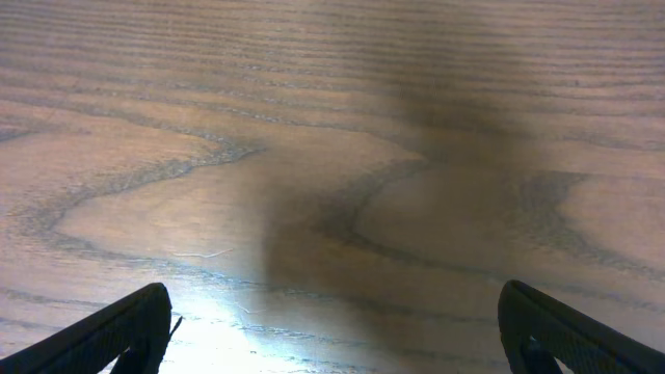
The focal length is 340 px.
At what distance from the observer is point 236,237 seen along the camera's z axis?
0.157 meters

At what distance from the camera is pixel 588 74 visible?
0.572ft

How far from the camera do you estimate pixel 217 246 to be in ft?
0.512

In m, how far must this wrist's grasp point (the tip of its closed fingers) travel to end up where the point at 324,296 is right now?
0.060

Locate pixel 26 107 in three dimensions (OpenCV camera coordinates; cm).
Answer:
(-15.2, -3.9, 16.8)

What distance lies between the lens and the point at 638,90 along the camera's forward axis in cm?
17.3

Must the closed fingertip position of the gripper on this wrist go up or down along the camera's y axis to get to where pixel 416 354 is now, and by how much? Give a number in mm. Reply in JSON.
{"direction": "down", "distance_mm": 40}

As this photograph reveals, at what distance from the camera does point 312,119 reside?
6.61 inches

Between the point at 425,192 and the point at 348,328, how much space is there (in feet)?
0.236

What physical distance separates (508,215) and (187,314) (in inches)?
6.13

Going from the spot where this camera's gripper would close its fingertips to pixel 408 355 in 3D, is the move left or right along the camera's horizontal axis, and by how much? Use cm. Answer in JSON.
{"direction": "right", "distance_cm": 3.5}

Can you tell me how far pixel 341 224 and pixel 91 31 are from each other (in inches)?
6.50

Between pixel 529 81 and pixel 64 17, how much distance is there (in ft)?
0.809

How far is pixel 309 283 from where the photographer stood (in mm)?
154

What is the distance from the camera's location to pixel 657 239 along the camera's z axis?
0.521 ft

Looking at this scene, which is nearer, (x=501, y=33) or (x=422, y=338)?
(x=422, y=338)

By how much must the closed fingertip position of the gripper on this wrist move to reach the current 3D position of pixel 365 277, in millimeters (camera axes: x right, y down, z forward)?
(17, 7, 59)

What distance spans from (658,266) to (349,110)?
0.163 metres

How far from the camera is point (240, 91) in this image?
0.558 feet

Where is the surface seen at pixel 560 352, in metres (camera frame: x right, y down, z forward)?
(0.047, 0.034, 0.068)

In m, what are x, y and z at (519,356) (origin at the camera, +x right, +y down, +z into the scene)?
(0.047, 0.043, 0.083)

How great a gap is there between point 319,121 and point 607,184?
14.5 centimetres

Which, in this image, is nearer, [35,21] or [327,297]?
[327,297]

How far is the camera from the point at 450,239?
0.157 m

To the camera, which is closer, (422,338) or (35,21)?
(422,338)
